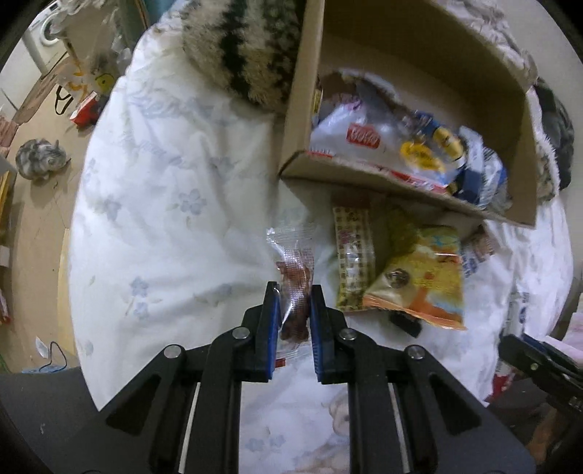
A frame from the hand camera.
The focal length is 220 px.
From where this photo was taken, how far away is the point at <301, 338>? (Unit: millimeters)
I'd say 113 mm.
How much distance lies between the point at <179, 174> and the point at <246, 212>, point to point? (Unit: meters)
About 0.07 m apart.
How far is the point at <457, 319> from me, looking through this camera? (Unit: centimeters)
Around 13 cm.
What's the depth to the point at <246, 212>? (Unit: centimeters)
Maybe 16 cm.
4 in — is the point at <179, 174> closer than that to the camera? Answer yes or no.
no
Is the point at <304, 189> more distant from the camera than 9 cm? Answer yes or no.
yes
